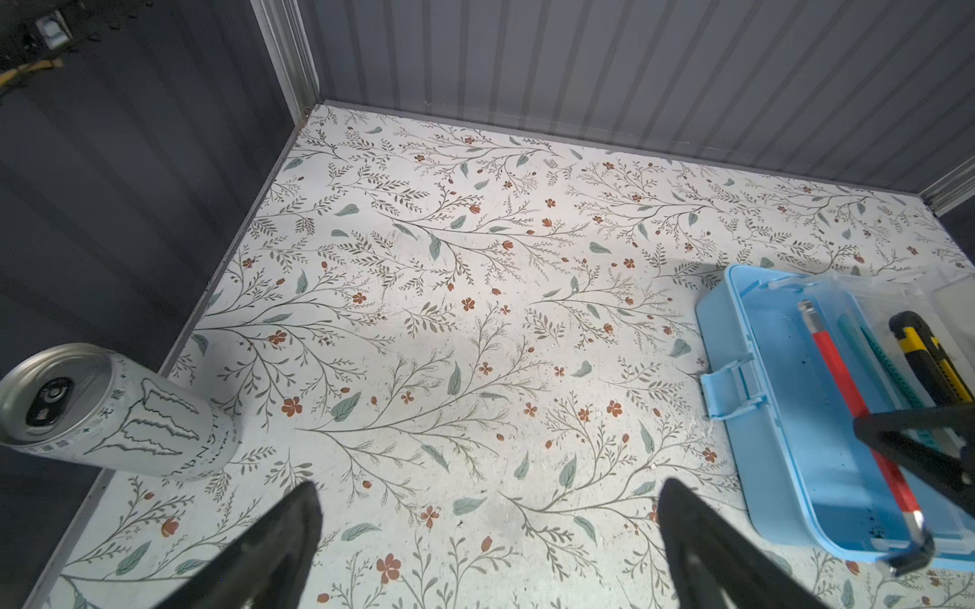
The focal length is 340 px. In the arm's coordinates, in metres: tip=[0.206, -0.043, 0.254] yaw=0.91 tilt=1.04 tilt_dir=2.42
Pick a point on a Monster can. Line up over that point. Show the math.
Monster can: at (89, 409)
Going straight down, the gripper lands at: (457, 529)
Error right in the picture ≈ -0.204 m
Error up in the picture ≈ 0.049 m
Picture right, in the arm's axes = (cos(yaw), sin(yaw)) = (cos(0.91), sin(0.91)) = (0.614, 0.790)
Picture up, in the arm's axes = (-sin(yaw), cos(yaw)) = (-0.790, 0.614)
Move = error right × picture right + error up × picture up = -0.204 × (0.614, 0.790) + 0.049 × (-0.790, 0.614) = (-0.164, -0.131) m
New position = tip + move = (0.206, -0.043) + (-0.164, -0.131) = (0.042, -0.174) m
Length of the move = √((-0.164)² + (-0.131)²) = 0.210 m
Already lined up (within 0.02 m)? 0.210 ≥ 0.02, so no
